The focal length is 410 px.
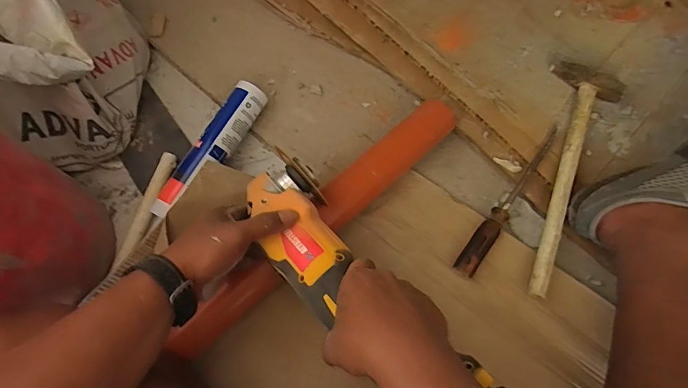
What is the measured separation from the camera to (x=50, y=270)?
438 mm

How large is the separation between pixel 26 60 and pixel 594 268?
729mm

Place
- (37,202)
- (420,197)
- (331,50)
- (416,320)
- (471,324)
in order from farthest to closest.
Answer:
(331,50) > (420,197) > (471,324) > (37,202) > (416,320)

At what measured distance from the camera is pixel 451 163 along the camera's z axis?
0.592m

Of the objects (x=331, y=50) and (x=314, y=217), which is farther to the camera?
(x=331, y=50)

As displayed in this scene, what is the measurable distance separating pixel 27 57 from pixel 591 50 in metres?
0.719

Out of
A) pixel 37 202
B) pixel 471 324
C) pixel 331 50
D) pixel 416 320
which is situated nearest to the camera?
pixel 416 320

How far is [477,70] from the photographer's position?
1.891 feet

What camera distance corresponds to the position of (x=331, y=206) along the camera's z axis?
0.527 meters

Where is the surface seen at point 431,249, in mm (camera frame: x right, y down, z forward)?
(117, 74, 550)

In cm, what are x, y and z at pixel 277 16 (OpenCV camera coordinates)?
(-10.7, -28.5, 66.4)

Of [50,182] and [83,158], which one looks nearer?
[50,182]

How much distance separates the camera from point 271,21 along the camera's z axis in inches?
26.13

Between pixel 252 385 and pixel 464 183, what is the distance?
383 millimetres

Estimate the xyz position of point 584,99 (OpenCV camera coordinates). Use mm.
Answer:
(323, -127, 553)

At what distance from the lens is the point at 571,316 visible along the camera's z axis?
1.649 feet

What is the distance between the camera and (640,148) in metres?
0.560

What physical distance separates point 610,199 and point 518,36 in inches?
10.05

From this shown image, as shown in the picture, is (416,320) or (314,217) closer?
(416,320)

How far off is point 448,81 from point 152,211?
44.3 centimetres

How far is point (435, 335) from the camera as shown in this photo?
0.932ft

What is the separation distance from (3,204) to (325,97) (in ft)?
1.334

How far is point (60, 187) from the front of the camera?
458 millimetres
